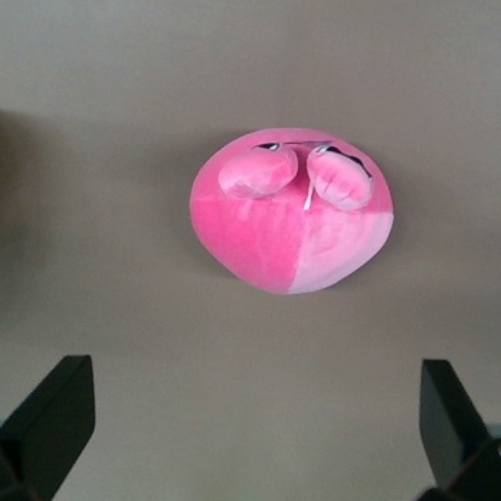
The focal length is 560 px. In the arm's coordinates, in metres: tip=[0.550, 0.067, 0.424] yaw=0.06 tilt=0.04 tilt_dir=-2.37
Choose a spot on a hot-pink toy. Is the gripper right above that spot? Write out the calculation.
Hot-pink toy: pixel (291, 205)
Spot straight below the gripper: (292, 197)
Error right in the picture ≈ 0.000 m
Error up in the picture ≈ -0.006 m
Picture right, in the arm's axes = (cos(yaw), sin(yaw)) = (cos(0.06), sin(0.06)) = (0.998, 0.060)
Picture up, in the arm's axes = (-sin(yaw), cos(yaw)) = (-0.060, 0.998)
Move = error right × picture right + error up × picture up = 0.000 × (0.998, 0.060) + (-0.006) × (-0.060, 0.998) = (0.000, -0.006) m
New position = tip + move = (0.550, 0.067) + (0.000, -0.006) = (0.550, 0.061) m
Length of the move = √(0.000² + (-0.006)²) = 0.006 m
Lined up (within 0.02 m)? 0.006 < 0.02, so yes
